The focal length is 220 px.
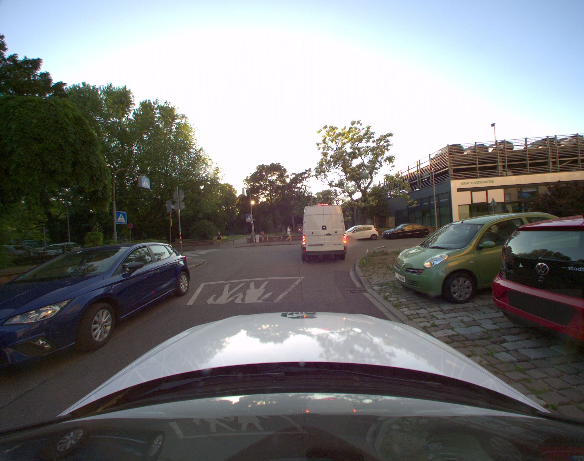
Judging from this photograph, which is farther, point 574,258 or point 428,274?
point 428,274

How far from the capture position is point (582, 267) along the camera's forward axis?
2.09 meters

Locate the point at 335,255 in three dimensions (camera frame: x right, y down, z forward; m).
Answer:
(1.94, 1.27, 10.74)

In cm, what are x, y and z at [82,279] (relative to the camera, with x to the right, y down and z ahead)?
(-313, 72, 320)

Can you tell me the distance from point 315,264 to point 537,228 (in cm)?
715

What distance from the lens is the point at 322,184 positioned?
24860 mm

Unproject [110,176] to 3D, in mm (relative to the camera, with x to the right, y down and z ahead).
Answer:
(-6657, -1878, 7847)

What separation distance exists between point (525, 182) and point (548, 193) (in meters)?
21.1

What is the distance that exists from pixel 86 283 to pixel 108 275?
1.25ft

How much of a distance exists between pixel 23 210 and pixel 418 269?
13.2m

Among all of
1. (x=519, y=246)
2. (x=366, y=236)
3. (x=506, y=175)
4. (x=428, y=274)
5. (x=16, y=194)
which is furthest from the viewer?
(x=506, y=175)

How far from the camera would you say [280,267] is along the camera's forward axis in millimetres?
8779

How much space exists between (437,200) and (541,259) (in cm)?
2874

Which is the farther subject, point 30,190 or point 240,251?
point 240,251

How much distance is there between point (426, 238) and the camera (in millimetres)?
5587

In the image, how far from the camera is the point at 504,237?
3.10 m

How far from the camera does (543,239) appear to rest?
2549 mm

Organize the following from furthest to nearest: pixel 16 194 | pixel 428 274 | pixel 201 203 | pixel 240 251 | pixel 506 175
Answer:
1. pixel 201 203
2. pixel 506 175
3. pixel 240 251
4. pixel 16 194
5. pixel 428 274

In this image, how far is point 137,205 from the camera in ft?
88.7

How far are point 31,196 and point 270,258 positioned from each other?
8.80 meters

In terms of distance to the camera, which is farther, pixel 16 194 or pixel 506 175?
pixel 506 175

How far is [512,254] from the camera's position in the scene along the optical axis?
2.78 meters

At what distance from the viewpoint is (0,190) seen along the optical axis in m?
5.68
